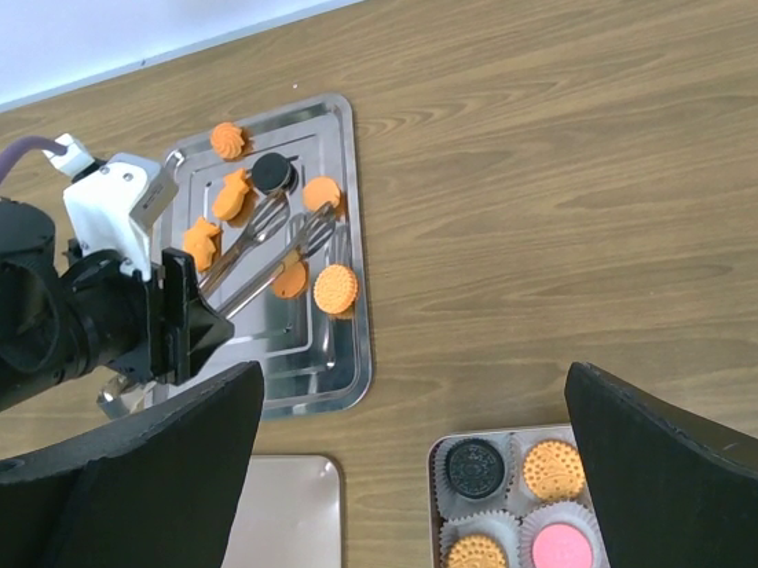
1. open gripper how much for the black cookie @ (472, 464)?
Around 4.7 cm
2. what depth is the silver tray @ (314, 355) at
Around 53.3 cm
